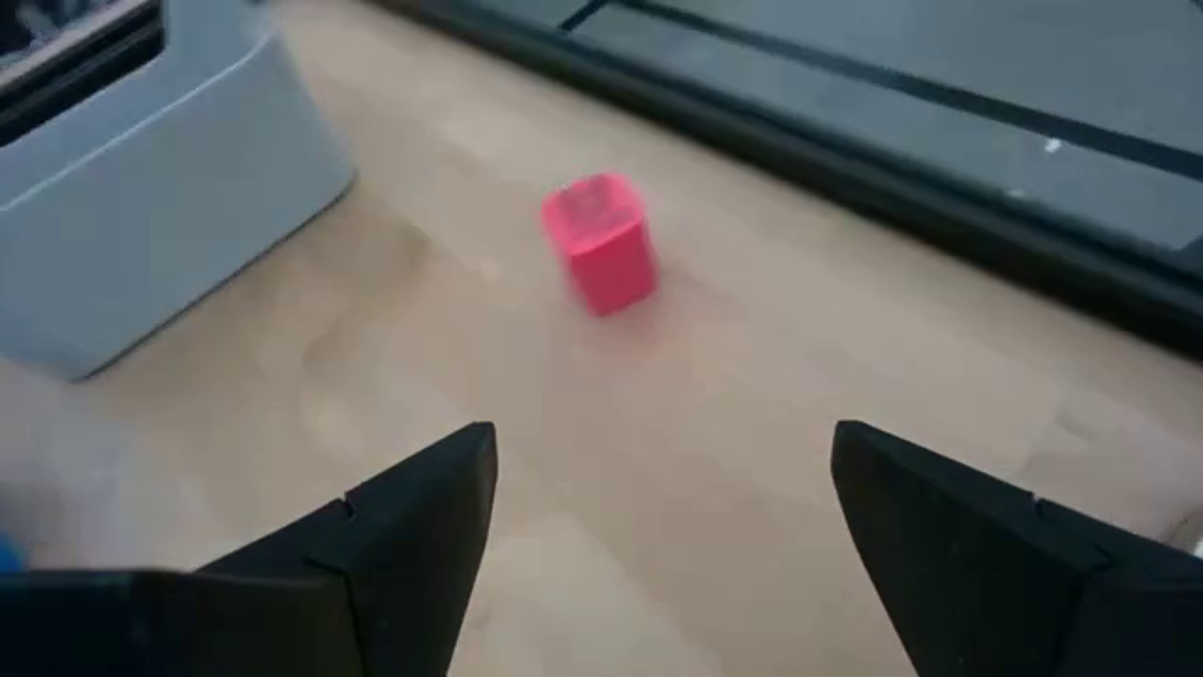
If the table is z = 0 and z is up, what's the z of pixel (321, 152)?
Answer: It's 3.2 cm up.
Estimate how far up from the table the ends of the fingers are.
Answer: The drop is 8.9 cm.
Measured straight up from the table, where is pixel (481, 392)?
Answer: It's 0.0 cm up.
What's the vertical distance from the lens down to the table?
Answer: The camera is at 19.0 cm.
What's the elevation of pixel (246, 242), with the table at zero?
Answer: It's 1.8 cm up.
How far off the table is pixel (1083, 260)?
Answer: It's 1.5 cm up.
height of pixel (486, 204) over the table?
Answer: It's 0.0 cm up.
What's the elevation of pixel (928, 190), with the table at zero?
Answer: It's 1.5 cm up.
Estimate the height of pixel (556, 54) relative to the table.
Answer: It's 1.7 cm up.
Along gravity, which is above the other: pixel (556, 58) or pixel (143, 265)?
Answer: Pixel (143, 265) is higher.
